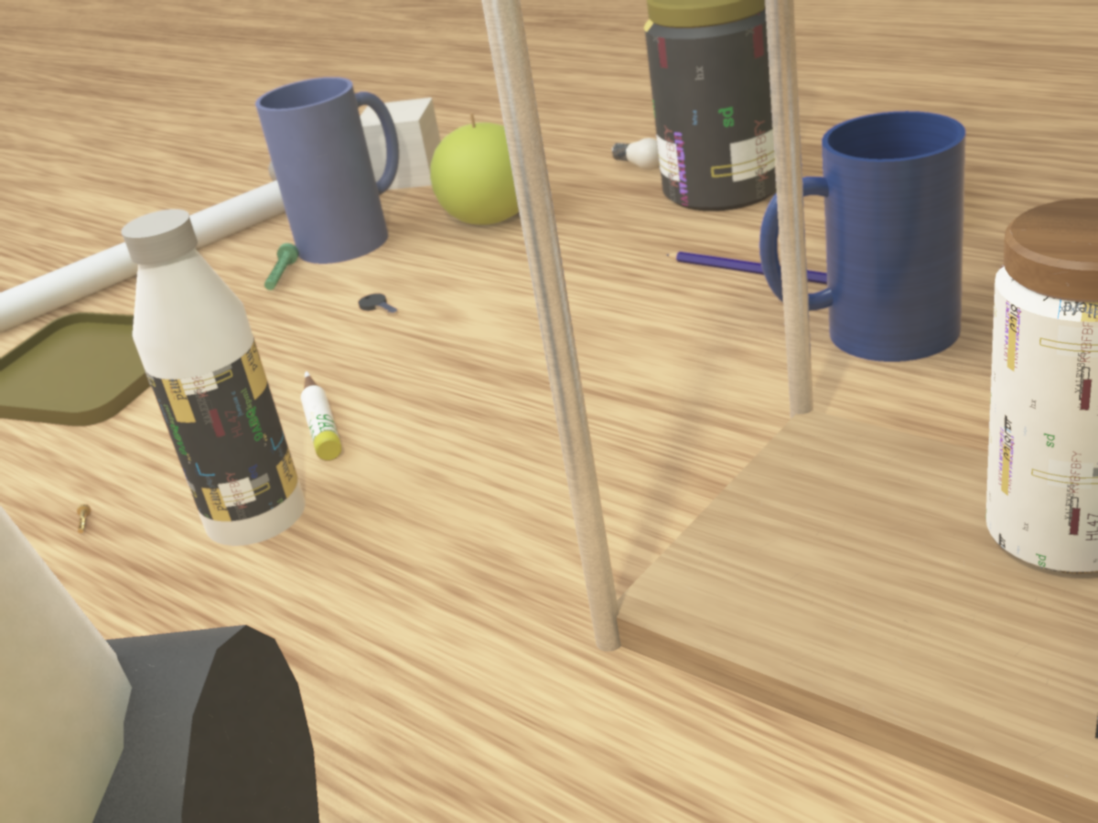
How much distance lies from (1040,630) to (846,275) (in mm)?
247

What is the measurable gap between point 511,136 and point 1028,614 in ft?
0.862

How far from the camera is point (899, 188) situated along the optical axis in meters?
0.609

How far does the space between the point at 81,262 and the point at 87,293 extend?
0.074 feet

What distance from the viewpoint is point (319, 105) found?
2.734 ft

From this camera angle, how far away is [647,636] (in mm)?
493

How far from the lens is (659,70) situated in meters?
0.828

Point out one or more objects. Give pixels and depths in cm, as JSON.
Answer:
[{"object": "bolt", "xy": [82, 513], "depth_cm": 64.8}, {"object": "mug", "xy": [328, 166], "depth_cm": 85.4}]

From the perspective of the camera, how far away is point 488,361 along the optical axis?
0.731 m

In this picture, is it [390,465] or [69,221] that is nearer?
[390,465]

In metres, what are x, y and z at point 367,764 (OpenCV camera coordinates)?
(-0.070, 0.135, 0.474)

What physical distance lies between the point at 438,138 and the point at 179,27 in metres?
0.783

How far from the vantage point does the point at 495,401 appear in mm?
690

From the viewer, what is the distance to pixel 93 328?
0.850 metres

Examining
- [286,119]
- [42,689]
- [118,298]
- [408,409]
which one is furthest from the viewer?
[118,298]

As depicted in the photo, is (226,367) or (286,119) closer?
(226,367)

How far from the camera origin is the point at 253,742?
33.0 centimetres

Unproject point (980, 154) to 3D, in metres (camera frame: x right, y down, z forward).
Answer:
(0.306, -0.183, 0.880)
